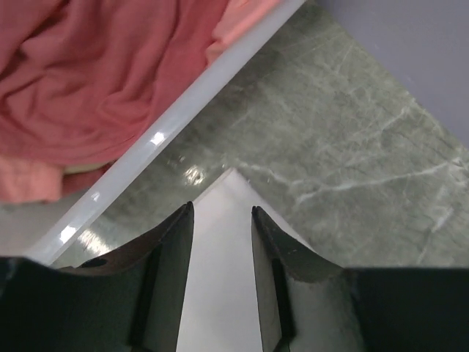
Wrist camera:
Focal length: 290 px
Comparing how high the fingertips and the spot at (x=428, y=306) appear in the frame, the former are higher.
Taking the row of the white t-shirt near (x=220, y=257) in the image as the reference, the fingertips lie above it.
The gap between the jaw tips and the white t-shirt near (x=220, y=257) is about 12.7 centimetres.
